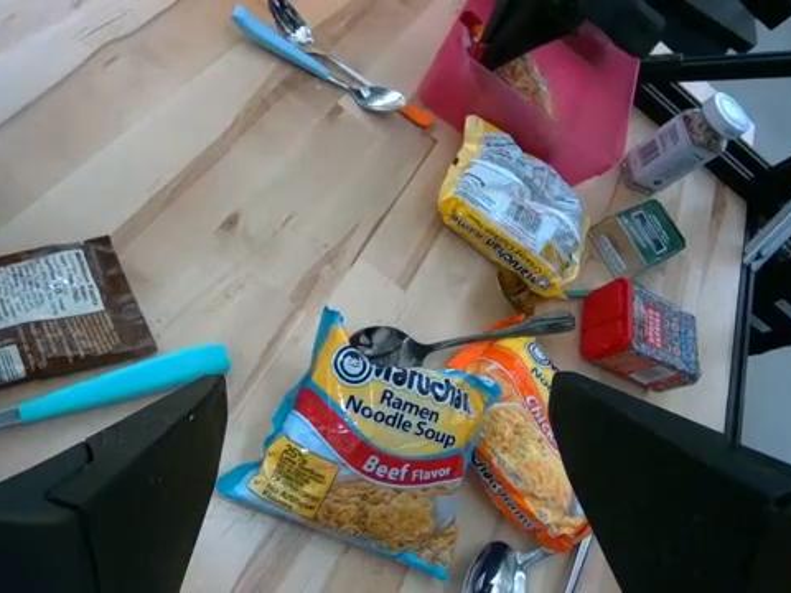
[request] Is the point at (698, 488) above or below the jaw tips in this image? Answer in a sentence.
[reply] The point at (698, 488) appears below the jaw tips in the image.
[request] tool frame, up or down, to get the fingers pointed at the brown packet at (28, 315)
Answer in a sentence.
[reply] In the tool frame, pointing straight at the brown packet at (28, 315) requires the gripper to move down.
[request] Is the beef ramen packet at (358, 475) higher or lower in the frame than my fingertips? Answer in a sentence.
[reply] The beef ramen packet at (358, 475) is lower in the frame.
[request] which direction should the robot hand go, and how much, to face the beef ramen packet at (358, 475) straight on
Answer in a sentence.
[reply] In the wrist camera view, aligning the jaws with the beef ramen packet at (358, 475) takes a move of 2 millimetres to the left and 126 millimetres down.
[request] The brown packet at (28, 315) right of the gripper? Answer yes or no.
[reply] No.
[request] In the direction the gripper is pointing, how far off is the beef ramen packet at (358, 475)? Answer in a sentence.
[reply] The gripper's remaining advance to be level with the beef ramen packet at (358, 475) is 135 millimetres.
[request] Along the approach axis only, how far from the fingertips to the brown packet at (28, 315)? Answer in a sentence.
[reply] To be level with the brown packet at (28, 315), the gripper must still advance 158 millimetres.
